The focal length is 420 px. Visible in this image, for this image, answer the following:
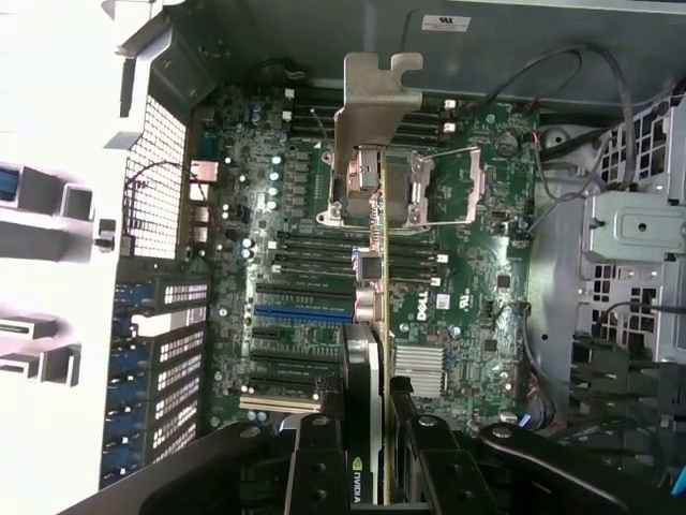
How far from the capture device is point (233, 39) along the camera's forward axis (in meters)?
0.32

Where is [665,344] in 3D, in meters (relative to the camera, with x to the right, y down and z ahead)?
(0.233, 0.059, 0.300)

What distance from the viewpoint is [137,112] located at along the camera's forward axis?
256mm

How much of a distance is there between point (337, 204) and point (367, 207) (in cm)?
2.7

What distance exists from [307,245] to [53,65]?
12.50 inches

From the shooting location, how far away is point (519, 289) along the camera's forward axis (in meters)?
0.38

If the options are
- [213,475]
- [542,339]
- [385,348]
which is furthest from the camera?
[542,339]

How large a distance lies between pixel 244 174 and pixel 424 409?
268 mm

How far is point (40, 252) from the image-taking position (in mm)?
383

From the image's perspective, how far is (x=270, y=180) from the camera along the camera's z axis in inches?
15.22

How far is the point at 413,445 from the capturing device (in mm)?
98

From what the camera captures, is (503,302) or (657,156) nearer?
(657,156)

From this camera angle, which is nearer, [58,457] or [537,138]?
[537,138]

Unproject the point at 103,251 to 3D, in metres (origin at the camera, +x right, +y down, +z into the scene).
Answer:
(-0.136, -0.006, 0.239)

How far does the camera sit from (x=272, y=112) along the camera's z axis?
1.273 ft

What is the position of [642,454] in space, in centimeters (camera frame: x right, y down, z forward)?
(21.3, 13.6, 29.5)

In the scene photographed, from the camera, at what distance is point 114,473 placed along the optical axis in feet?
0.88

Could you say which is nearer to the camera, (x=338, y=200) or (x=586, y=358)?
(x=586, y=358)

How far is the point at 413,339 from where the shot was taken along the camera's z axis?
379mm

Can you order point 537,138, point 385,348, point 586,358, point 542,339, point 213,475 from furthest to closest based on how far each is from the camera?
point 542,339, point 537,138, point 586,358, point 385,348, point 213,475

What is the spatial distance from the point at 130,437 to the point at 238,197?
8.34 inches

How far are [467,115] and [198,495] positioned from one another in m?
0.37

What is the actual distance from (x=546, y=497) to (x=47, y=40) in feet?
1.79
